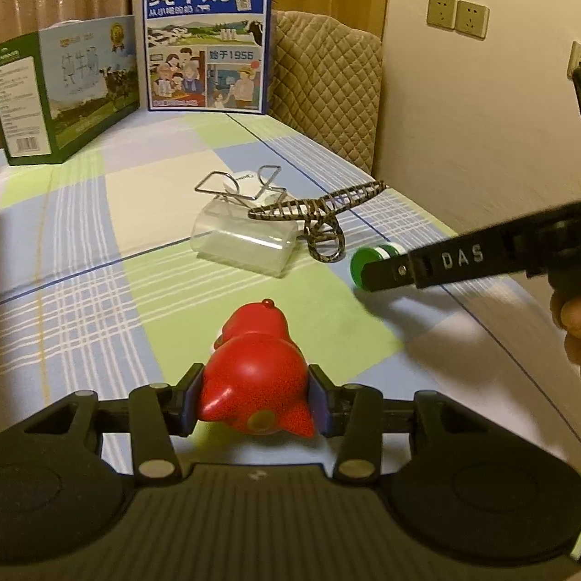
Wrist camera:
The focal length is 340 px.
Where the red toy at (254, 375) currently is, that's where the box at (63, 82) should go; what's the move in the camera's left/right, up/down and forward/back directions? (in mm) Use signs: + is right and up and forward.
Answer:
+266, -315, -228
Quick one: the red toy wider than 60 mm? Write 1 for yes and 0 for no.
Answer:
0
